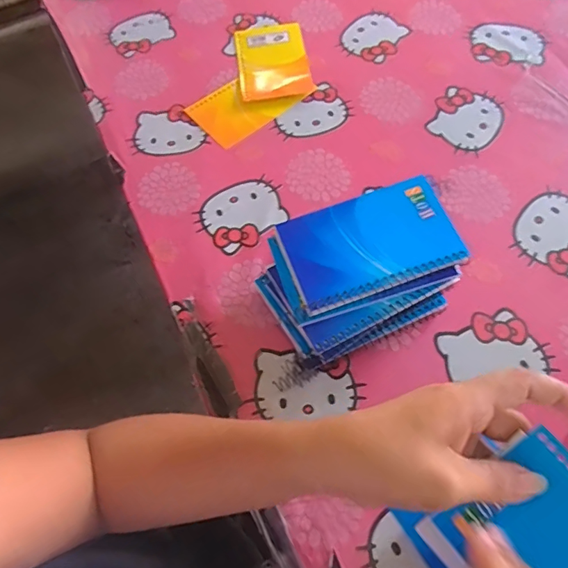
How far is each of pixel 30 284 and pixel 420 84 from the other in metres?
1.241

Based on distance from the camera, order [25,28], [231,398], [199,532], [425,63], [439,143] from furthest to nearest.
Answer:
[25,28], [425,63], [439,143], [199,532], [231,398]

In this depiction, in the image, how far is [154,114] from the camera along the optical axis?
535 mm

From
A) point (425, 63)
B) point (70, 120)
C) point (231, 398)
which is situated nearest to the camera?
point (231, 398)

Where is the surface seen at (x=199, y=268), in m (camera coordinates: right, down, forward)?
(-0.077, -0.014, 0.436)

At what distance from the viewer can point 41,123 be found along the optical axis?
145.6cm

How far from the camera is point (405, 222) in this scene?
373 millimetres

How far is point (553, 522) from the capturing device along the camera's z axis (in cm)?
25.6

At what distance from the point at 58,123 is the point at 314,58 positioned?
1.199 meters

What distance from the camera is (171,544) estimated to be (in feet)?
1.367

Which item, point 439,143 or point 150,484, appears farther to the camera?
point 439,143

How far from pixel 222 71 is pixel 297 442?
461 millimetres

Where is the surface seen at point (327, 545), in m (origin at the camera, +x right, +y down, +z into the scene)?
(0.030, 0.180, 0.330)

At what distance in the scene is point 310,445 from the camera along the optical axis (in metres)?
0.254

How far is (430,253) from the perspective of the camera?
361 mm

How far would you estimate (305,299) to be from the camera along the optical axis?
35.6 cm

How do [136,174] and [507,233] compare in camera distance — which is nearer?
[507,233]

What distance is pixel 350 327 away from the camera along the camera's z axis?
355 millimetres

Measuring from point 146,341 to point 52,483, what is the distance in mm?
1131

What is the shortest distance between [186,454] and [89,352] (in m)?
1.169

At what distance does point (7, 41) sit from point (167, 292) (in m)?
1.225

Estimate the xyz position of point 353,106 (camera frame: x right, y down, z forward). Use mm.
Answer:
(77, -196, 521)

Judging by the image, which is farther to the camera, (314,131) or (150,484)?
(314,131)
